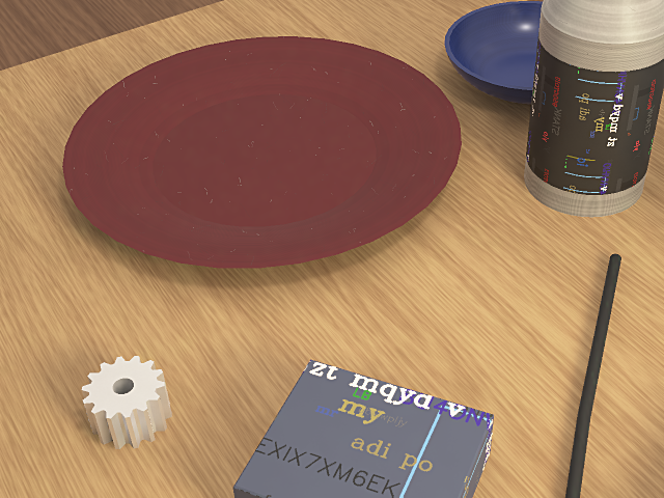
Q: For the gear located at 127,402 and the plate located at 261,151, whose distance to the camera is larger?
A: The plate
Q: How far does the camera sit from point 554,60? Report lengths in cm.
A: 49.5 centimetres
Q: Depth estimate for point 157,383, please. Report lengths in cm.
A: 43.6 centimetres
